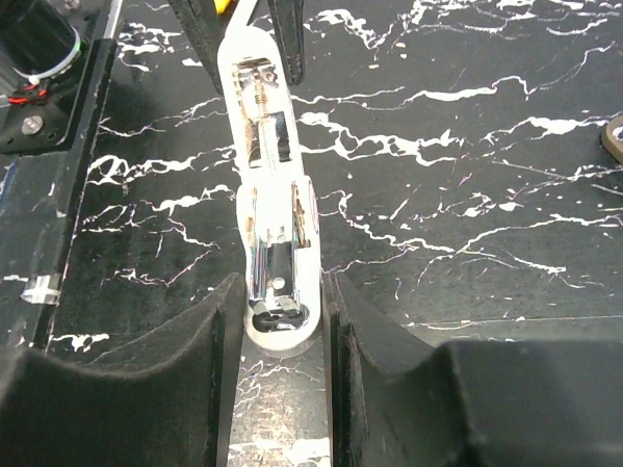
[request] From this vantage point, how far off is the surface at (540,112) in inches? Roughly is fine.
[reply] 11 inches.
[request] Please identify which of the surface at (388,329) and the surface at (176,245) is nearest the camera.
[reply] The surface at (388,329).
[request] What's the as-the-crow-flies distance from the surface at (205,158) to the surface at (176,245) in inches? Roughly is fine.
[reply] 3 inches.
[request] I'm trying to tell which is farther from the camera, the surface at (205,158) or the surface at (615,237).
[reply] The surface at (205,158).
[request] How far into the scene is the surface at (519,27), counting from the camera in inches? Roughly is fine.
[reply] 12 inches.
[request] Estimate the distance between the camera and the surface at (236,265). (in inches) Roughly is fine.
[reply] 11 inches.
[request] Measure how far the surface at (236,265) and the surface at (388,329) are from each other. (in inches) Roughly is fine.
[reply] 7 inches.
